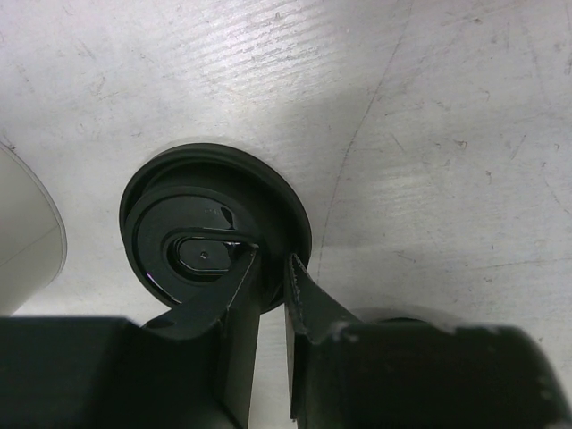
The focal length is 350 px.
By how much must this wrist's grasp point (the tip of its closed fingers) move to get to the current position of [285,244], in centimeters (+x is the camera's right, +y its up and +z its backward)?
(0.6, 0.6, -0.1)

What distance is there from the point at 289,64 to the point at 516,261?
12.2 cm

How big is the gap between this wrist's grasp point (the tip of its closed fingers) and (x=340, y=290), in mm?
42

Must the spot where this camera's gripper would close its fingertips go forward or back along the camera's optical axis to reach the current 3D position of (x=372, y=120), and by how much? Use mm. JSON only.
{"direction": "back", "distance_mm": 20}

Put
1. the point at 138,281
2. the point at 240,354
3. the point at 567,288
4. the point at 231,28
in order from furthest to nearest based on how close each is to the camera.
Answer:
the point at 138,281, the point at 567,288, the point at 231,28, the point at 240,354

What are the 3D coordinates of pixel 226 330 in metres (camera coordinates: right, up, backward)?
(-0.012, -0.023, -0.071)

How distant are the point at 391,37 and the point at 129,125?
0.107 m

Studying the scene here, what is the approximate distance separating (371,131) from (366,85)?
0.017 m

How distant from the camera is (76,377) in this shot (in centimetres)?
3.0

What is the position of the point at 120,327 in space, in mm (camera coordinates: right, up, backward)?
(-16, -11, -34)

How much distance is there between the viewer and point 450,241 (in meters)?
0.147

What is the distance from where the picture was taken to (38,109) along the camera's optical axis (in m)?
0.150

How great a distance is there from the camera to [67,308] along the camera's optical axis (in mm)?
210

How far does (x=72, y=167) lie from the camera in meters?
0.161

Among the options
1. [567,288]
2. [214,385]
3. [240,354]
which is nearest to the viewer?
[214,385]

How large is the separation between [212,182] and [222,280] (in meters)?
0.048

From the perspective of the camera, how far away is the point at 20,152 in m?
0.162

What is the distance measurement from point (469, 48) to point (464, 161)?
0.127 ft

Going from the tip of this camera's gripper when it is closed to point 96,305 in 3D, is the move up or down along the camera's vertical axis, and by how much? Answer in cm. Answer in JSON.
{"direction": "down", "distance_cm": 3.4}

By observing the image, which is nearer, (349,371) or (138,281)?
(349,371)

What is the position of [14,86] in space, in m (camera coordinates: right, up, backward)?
(-0.114, 0.056, -0.147)

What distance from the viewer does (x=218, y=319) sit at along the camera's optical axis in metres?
0.076

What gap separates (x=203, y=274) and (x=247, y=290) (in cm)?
6.8

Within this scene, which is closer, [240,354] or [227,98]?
[240,354]

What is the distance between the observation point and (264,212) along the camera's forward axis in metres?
0.142

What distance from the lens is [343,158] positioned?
5.44 inches
